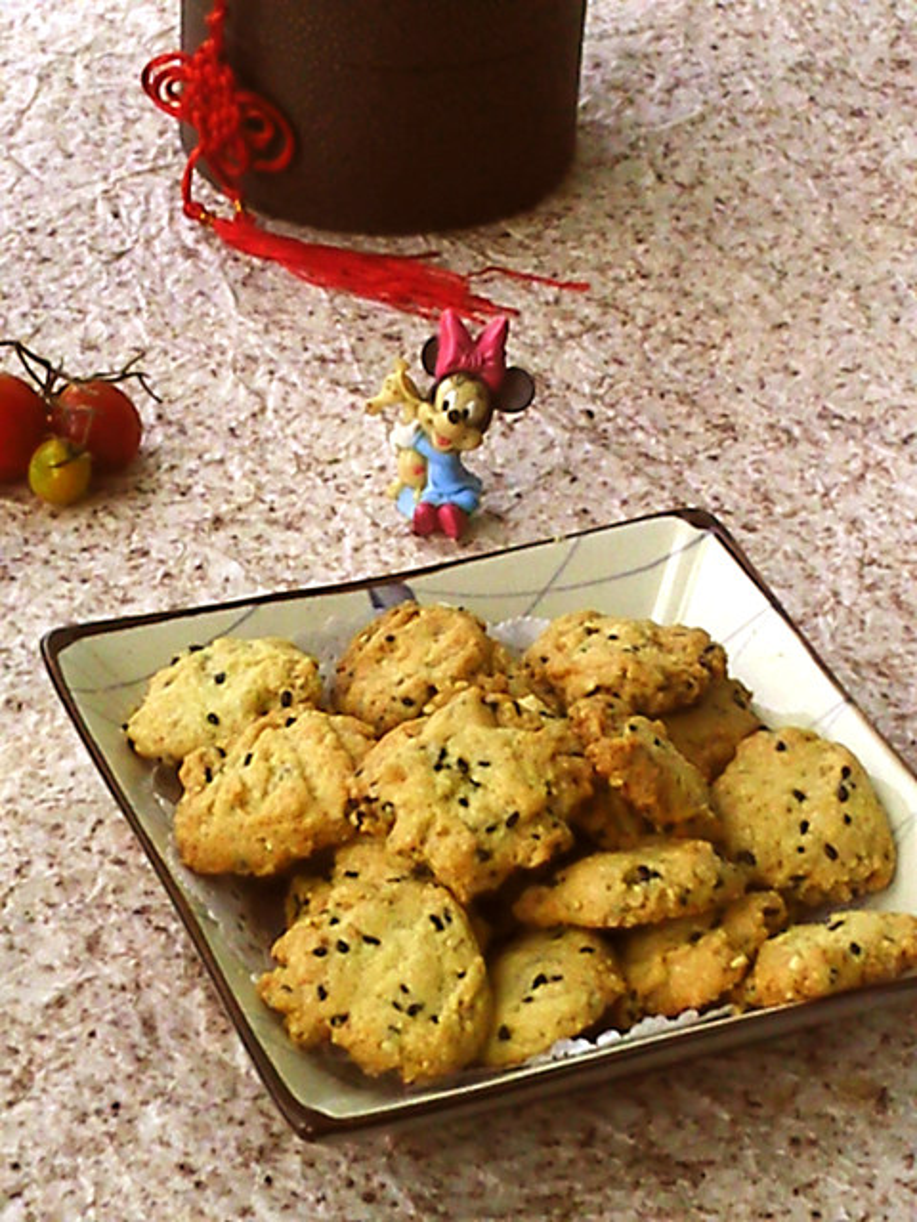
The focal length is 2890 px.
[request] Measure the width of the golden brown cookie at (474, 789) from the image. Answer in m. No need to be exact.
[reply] 0.04 metres or so.
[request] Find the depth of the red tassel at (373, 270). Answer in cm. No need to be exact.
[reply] It's roughly 76 centimetres from the lens.
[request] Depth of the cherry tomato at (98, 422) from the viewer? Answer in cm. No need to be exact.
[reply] About 67 centimetres.
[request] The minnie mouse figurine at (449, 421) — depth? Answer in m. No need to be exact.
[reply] Roughly 0.65 metres.
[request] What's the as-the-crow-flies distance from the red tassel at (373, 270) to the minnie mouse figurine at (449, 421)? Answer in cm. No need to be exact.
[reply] Estimated: 12 centimetres.
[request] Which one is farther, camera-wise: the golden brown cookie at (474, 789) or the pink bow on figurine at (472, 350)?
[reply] The pink bow on figurine is farther.
